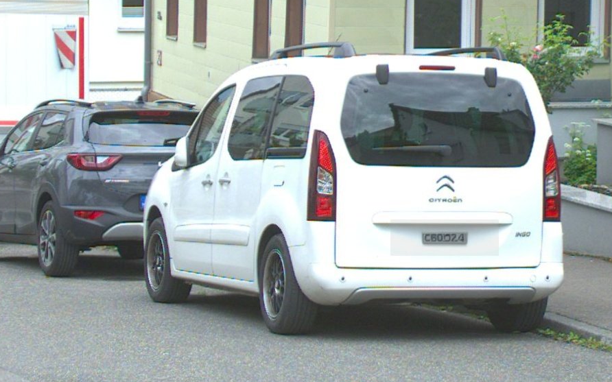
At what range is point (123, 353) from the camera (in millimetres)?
13855

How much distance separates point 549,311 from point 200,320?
2567 millimetres

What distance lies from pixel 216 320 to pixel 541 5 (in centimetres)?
1024

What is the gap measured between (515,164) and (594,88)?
300 inches

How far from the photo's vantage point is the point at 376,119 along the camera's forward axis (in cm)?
1417

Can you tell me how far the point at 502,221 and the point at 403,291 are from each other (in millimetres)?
785

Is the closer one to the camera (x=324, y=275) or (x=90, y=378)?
(x=90, y=378)

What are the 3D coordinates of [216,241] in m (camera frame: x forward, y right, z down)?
(16.14, -0.61, 0.34)

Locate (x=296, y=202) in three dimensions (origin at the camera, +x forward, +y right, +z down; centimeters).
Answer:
(1462, -6, 7)

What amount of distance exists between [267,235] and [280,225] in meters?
0.29

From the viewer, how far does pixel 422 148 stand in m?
14.3

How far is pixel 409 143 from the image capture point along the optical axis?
46.8 ft

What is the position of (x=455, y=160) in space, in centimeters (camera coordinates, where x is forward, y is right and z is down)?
(1431, 91, -18)

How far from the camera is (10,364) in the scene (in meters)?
13.7

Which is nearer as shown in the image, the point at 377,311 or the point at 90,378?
the point at 90,378

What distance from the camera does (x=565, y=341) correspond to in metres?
14.9

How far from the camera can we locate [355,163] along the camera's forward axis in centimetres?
1420

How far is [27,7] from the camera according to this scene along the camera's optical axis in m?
24.9

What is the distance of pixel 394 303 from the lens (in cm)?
1418

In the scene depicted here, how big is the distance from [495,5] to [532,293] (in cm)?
1127
